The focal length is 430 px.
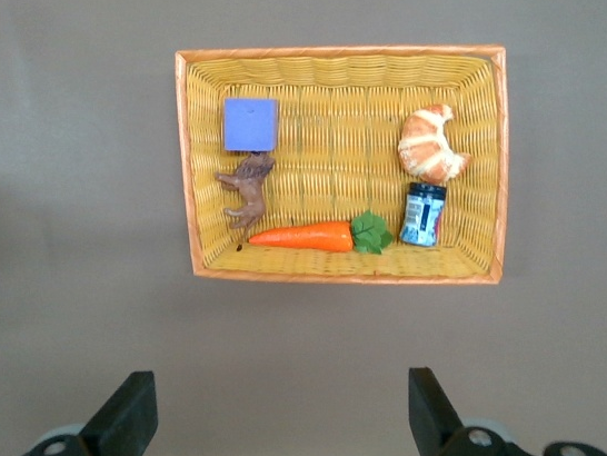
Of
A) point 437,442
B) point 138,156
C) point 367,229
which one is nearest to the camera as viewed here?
point 437,442

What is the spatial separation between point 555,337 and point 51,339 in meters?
0.738

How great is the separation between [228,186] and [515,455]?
512 mm

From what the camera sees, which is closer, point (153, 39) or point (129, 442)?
point (129, 442)

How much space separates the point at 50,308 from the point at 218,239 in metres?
0.297

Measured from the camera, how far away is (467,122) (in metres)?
0.537

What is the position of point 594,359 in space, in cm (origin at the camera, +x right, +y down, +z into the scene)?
(40.4, 18.3, 58.7)

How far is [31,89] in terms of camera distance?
0.605 m

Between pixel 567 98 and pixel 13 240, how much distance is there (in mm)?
799

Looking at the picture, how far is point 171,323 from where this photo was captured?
2.101 ft

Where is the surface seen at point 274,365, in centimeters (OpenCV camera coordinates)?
(-4.3, 20.1, 63.5)

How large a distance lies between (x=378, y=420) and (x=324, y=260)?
0.860ft

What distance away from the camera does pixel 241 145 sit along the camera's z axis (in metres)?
0.527

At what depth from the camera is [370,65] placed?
0.509 m

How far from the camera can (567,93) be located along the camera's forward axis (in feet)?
1.758

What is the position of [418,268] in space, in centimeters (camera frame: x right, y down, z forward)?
(14.7, 5.2, 54.7)

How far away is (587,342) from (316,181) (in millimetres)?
435

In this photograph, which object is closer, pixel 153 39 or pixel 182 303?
pixel 153 39

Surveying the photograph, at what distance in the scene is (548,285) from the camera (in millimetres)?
577

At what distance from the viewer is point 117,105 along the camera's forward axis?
597mm

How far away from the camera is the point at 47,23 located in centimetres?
58.8

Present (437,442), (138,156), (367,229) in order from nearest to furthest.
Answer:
(437,442)
(367,229)
(138,156)
